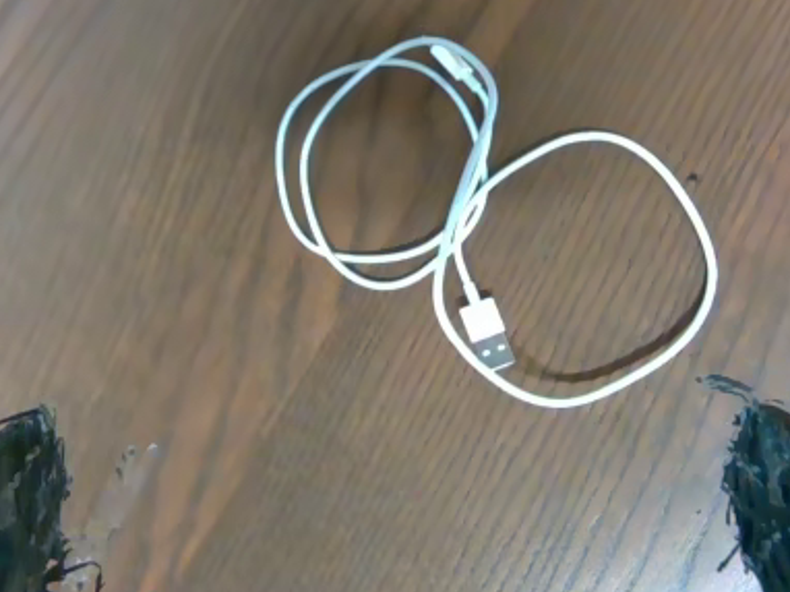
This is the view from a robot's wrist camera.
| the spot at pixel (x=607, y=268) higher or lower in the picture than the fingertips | higher |
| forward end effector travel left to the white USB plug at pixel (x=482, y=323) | 14.8 cm |
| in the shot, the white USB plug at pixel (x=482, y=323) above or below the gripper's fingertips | above |
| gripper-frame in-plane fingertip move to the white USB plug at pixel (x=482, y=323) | right by 3.7 cm, then down by 6.8 cm |
